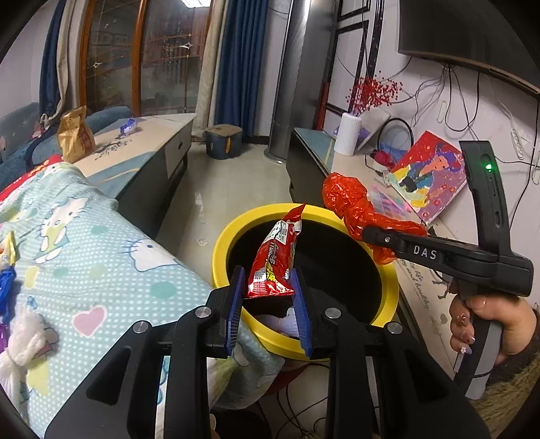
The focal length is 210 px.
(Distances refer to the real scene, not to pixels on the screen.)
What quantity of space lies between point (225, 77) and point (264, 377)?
199.8 centimetres

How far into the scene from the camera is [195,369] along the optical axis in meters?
0.045

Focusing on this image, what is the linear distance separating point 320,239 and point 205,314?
1.095 ft

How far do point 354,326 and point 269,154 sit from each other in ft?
6.037

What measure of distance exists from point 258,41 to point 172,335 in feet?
6.681

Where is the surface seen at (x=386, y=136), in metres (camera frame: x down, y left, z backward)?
(-0.412, -0.578, -0.860)

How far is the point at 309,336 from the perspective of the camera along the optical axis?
0.065 meters

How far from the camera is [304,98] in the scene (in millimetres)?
1472

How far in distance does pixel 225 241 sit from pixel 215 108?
1796mm

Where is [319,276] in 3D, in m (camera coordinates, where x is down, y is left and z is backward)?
(0.115, -0.102, -0.406)

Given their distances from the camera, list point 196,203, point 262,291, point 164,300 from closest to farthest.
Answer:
1. point 262,291
2. point 164,300
3. point 196,203

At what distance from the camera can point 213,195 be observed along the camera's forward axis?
1259 millimetres

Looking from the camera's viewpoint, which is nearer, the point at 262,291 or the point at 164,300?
the point at 262,291

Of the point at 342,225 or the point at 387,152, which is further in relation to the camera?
the point at 387,152

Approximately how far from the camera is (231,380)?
0.491ft

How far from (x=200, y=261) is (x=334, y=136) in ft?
3.172

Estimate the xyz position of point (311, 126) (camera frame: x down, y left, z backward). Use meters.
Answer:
(-0.812, -0.364, -1.678)

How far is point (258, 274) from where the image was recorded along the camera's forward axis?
11.7 cm

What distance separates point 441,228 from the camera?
20.44 inches

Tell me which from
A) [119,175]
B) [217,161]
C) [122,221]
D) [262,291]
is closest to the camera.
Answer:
[262,291]

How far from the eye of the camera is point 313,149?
2.933 feet

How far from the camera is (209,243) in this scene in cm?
94.5

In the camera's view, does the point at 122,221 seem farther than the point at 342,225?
No
